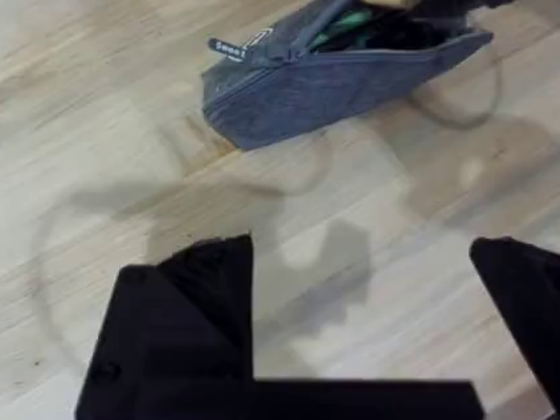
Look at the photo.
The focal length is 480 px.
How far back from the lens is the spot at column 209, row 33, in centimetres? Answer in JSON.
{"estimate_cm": 41.3}
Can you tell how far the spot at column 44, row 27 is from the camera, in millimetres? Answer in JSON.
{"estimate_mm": 385}
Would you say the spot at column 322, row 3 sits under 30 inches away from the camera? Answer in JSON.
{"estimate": true}
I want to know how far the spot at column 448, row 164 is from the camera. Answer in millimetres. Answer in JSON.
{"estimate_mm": 454}
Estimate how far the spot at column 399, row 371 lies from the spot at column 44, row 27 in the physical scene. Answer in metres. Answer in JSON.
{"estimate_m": 0.422}
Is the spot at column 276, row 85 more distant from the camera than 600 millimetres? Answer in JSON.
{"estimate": false}
